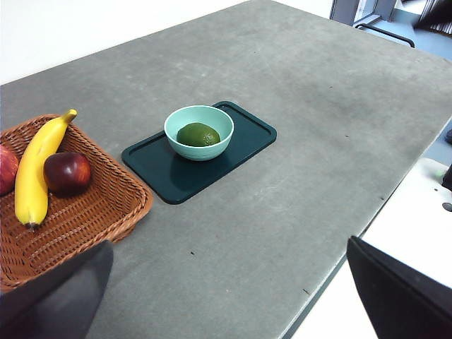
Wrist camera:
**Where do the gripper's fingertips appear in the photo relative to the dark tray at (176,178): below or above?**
The gripper's fingertips appear below the dark tray at (176,178) in the photo.

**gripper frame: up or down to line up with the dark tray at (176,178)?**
Move the gripper down.

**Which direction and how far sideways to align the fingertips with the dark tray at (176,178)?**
That's 93 mm left.

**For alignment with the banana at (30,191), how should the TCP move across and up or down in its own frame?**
It's 283 mm left and 116 mm down in the gripper's frame.

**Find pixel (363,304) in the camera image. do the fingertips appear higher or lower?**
The fingertips are higher in the camera image.

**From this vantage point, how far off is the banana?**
About 454 mm.

